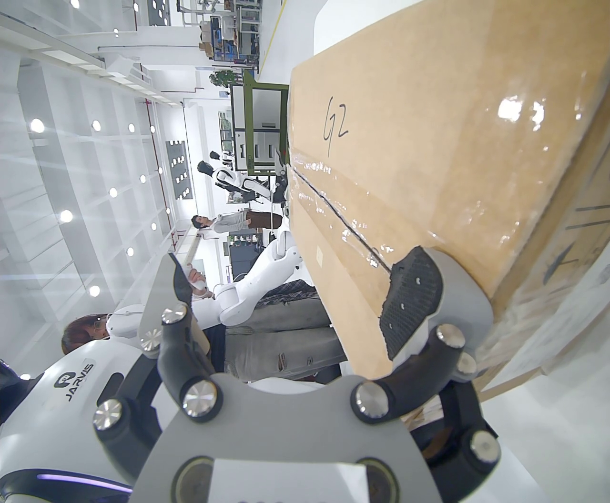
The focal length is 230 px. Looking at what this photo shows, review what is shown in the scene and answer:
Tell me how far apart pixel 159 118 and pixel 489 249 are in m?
8.154

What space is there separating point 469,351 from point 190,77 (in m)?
7.982

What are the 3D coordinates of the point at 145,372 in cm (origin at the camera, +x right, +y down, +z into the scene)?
(-5.0, 4.3, 7.3)

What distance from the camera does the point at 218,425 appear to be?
0.052m

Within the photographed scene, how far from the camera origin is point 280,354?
2.931 ft

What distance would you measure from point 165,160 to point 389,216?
7896 millimetres

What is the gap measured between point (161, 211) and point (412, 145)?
305.16 inches

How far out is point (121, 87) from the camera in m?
5.507

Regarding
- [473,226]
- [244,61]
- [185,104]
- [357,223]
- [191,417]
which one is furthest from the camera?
[185,104]

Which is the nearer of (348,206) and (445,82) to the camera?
(445,82)

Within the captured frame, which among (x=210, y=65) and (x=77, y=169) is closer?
(x=77, y=169)

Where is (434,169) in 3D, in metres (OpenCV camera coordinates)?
(0.054, -0.029, 0.087)

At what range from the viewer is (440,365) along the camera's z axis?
6.3cm

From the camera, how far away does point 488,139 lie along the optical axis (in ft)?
0.216

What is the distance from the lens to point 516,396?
0.205 meters

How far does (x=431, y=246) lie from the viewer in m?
0.092

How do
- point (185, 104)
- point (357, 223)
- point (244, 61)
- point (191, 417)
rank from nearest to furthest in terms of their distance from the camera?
point (191, 417)
point (357, 223)
point (244, 61)
point (185, 104)

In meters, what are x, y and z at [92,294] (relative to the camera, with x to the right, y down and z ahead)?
(-4.085, 1.048, 4.414)

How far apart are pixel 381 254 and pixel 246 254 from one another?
5141 mm

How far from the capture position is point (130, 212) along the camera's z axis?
217.07 inches

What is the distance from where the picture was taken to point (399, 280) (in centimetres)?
8.8

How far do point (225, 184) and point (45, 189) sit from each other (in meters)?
3.410

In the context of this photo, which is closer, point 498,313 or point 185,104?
point 498,313
